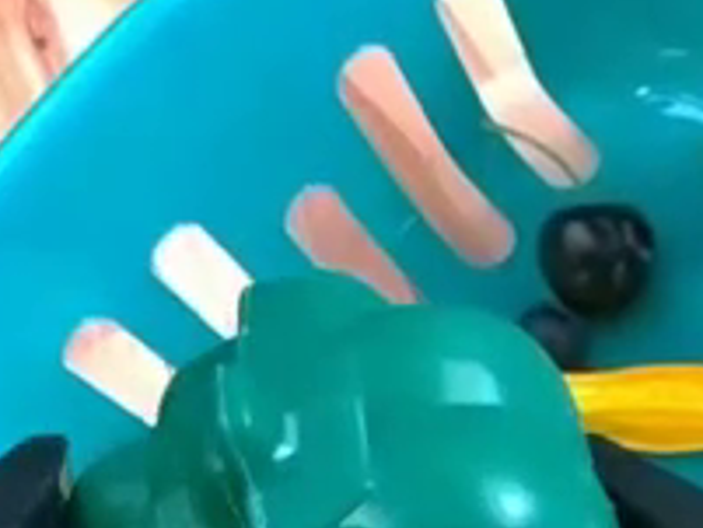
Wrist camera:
Give the 3D distance separating point (43,361) and point (578,365). I need it in cm. Round it. Use a full sentence.
Answer:
Going straight from point (43,361) to point (578,365) covers 11 centimeters.
How far into the scene is point (134,26), counting from the camera? I need it in cm. Round it. Use a full sentence.
Answer:
The distance between the lens and point (134,26) is 20 centimeters.
Tell me how far into the scene point (43,361) sits, measured from the camera. I need it in cm. Round it. Use a full sentence.
Answer:
The depth of point (43,361) is 22 centimeters.
Looking at this photo, is point (169,134) or point (669,365) farther from where the picture was taken? Use a full sentence.
Answer:
Ranking point (169,134) and point (669,365) by depth, the farther comes out as point (669,365).
